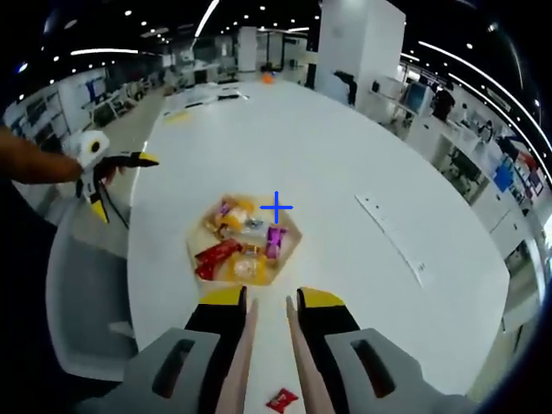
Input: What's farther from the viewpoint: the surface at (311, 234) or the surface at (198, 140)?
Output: the surface at (198, 140)
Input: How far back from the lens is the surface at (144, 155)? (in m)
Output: ~0.318 meters
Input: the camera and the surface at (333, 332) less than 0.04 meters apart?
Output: no
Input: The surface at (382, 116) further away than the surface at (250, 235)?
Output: yes
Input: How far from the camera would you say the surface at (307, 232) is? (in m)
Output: ~0.380 meters
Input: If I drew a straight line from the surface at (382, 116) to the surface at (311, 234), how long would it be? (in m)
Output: ~3.098 meters
